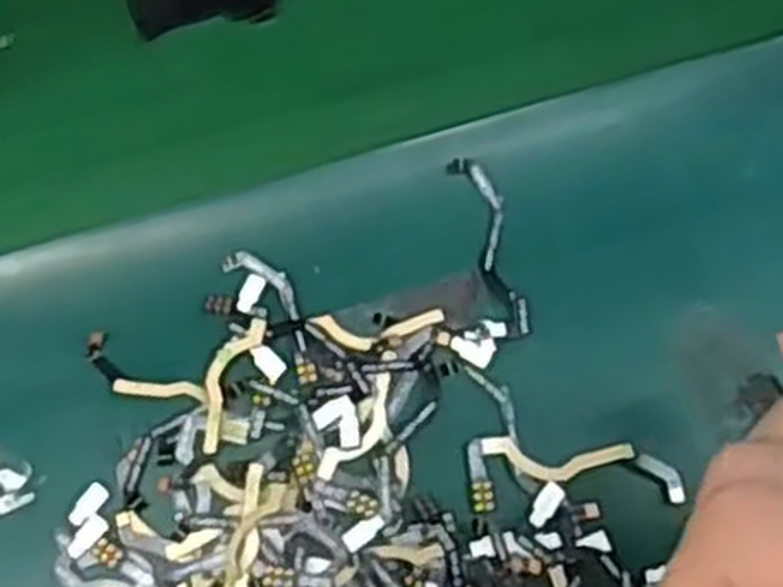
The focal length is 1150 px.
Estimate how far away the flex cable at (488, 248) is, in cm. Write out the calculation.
Opposite edges: (465, 157), (522, 337)
Real span ≈ 5.3 cm
Apparent span = √((522 − 465)² + (337 − 157)²) = 189 px
Depth = focal length × real span ÷ apparent span = 1150 × 5.3 ÷ 189 = 32.2 cm
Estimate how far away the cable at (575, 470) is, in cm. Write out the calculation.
Opposite edges: (468, 479), (678, 472)
Real span ≈ 5.3 cm
Apparent span = √((678 − 468)² + (479 − 472)²) = 210 px
Depth = focal length × real span ÷ apparent span = 1150 × 5.3 ÷ 210 = 29.0 cm
